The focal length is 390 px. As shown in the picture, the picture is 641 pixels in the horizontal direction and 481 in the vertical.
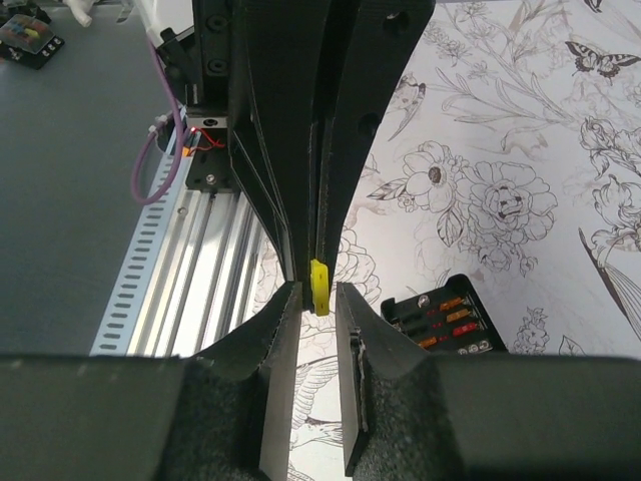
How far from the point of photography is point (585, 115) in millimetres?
468

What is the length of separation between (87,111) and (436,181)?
0.506 metres

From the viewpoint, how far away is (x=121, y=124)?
0.549 metres

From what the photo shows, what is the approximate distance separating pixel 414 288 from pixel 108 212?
1.225 feet

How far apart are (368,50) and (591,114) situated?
48.1 centimetres

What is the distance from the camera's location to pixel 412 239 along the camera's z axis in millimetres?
419

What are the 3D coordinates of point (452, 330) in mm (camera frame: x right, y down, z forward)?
(112, 76, 342)

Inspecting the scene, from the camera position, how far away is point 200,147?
494 mm

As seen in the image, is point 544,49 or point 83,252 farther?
point 544,49

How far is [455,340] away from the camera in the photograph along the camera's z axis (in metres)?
0.338

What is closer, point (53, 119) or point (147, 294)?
point (147, 294)

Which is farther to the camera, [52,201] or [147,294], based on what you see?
[52,201]

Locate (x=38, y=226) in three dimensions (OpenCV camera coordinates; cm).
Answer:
(-35.4, -2.0, 48.3)

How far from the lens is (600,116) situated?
46.5 cm

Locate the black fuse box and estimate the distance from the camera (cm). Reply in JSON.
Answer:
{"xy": [447, 315], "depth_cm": 34.9}

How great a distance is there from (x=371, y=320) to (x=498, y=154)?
421 mm

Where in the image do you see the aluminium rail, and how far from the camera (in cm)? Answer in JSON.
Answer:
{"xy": [199, 271], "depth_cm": 43.0}

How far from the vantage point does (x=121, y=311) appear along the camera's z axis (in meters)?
0.417

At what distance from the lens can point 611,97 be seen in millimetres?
476
